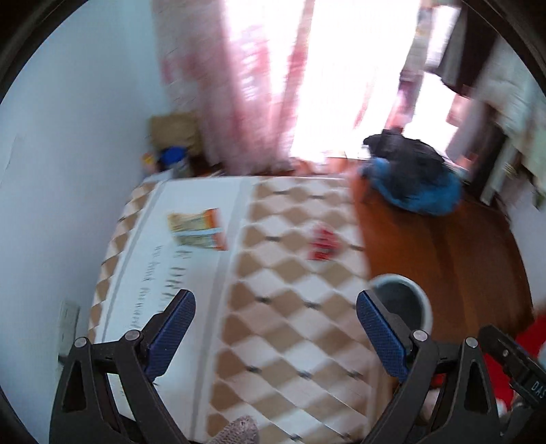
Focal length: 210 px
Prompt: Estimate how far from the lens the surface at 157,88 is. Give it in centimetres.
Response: 78.9 centimetres

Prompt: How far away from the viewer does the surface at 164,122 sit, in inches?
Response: 36.2 inches

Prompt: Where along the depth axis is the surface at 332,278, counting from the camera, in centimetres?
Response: 36.3 centimetres

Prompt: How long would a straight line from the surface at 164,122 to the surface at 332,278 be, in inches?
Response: 44.4 inches

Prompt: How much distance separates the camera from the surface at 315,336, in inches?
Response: 12.1 inches

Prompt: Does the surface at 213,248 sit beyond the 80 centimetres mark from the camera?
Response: no

